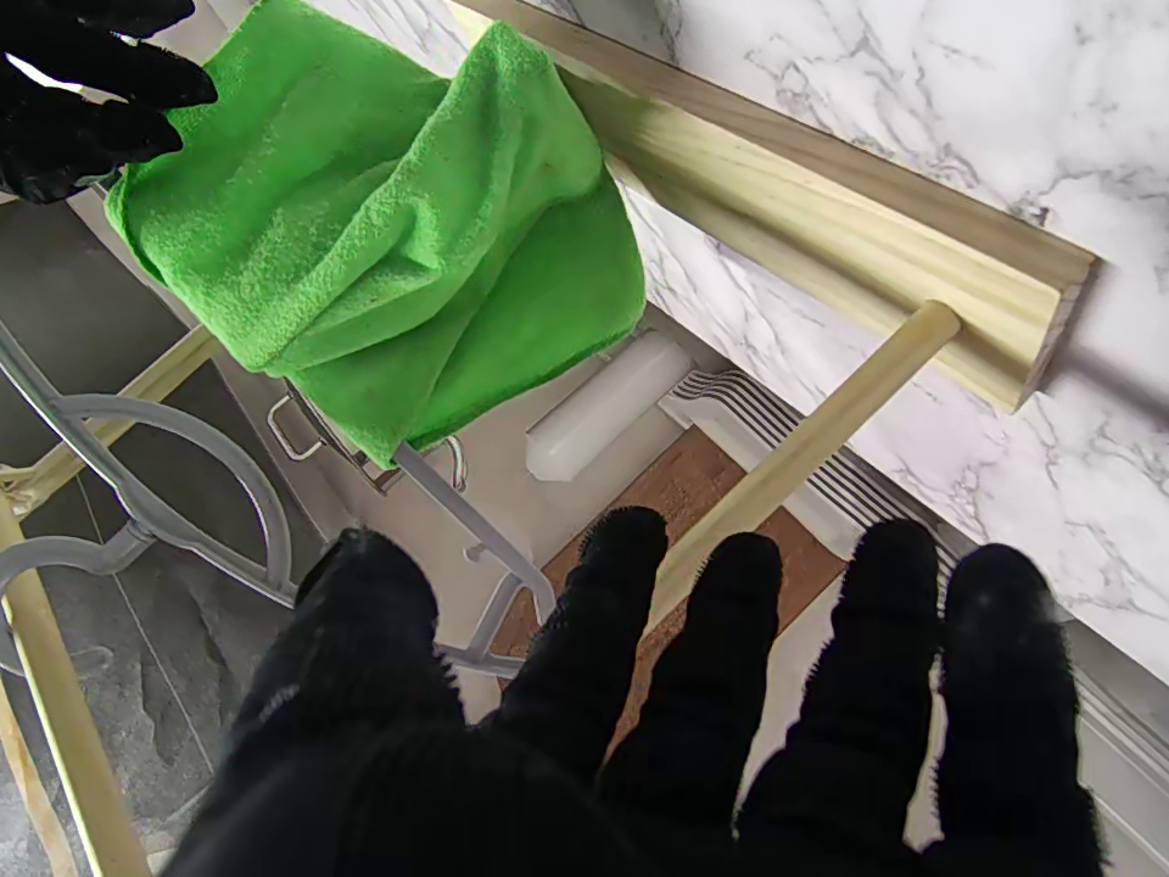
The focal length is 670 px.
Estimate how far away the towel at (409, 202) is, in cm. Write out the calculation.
True size ≈ 17.1 cm
Edge pixels: (245, 368), (552, 58)
Size in pixels = sqrt((552 - 245)^2 + (368 - 58)^2) = 436 px
Distance = focal length * true size / size in pixels = 670 * 17.1 / 436 = 26.3 cm
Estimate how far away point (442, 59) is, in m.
0.469
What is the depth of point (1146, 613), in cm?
32.4
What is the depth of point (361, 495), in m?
0.580
